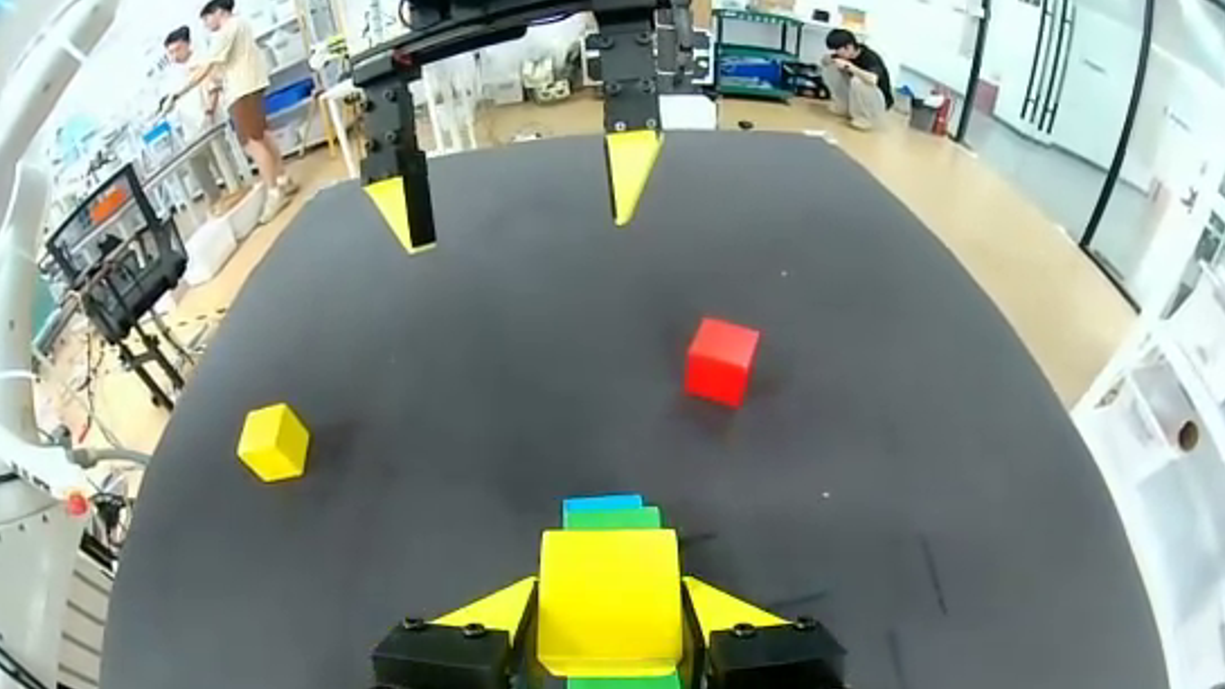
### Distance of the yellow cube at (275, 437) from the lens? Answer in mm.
It's roughly 201 millimeters from the lens.

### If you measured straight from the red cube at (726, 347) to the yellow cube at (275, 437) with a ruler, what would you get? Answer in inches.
About 9.4 inches, straight-line.

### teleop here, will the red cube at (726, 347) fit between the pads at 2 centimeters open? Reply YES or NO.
NO.

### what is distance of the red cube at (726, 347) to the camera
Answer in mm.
Its depth is about 229 millimeters.

